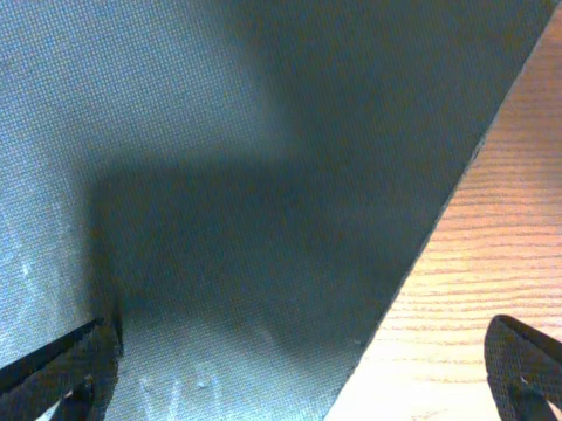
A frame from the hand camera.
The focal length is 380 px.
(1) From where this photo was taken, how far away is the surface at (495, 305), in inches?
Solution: around 7.3 inches
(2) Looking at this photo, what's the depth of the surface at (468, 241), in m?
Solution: around 0.182 meters
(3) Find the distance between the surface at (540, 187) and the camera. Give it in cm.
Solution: around 18.2 centimeters
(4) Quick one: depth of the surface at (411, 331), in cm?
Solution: around 18.5 centimeters
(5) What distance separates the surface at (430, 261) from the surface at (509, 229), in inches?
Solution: around 1.7 inches
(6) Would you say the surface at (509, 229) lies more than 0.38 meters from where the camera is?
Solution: no
